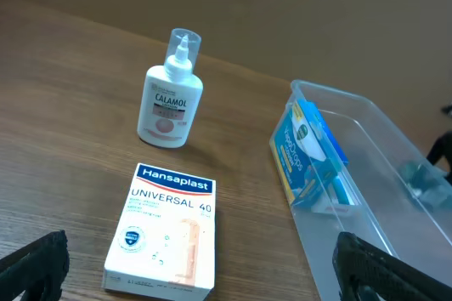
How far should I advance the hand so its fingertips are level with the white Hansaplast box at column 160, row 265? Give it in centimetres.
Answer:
7.3cm
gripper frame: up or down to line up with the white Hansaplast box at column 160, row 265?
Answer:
down
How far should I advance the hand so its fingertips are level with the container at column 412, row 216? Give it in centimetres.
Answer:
17.0cm
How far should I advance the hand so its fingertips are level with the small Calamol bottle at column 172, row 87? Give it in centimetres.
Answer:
21.5cm
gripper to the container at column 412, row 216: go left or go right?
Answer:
right
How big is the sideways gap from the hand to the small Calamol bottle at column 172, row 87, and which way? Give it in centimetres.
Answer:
3.1cm to the left
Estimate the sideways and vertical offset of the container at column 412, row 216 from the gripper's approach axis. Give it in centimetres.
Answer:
23.5cm to the right / 13.0cm down
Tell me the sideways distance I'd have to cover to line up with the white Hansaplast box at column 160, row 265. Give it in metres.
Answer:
0.031m to the left
